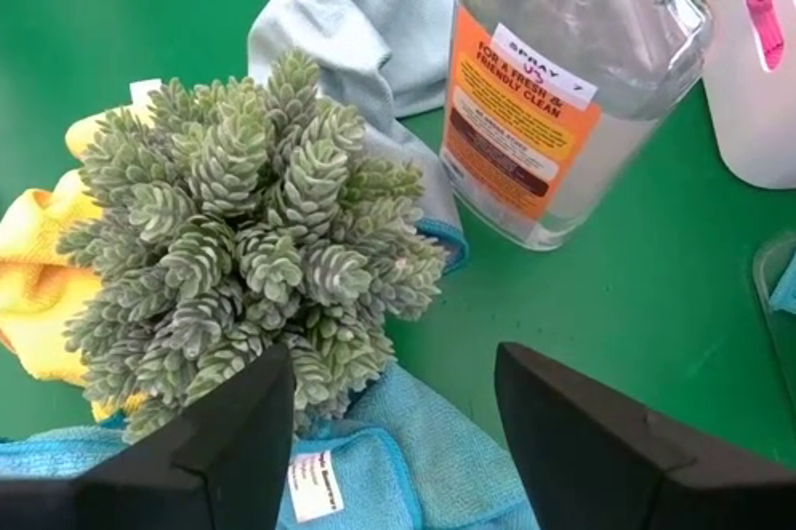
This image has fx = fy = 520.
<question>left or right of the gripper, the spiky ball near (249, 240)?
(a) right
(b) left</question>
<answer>b</answer>
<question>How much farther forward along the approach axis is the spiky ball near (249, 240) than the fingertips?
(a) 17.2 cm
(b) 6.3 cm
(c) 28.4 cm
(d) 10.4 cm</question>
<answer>b</answer>
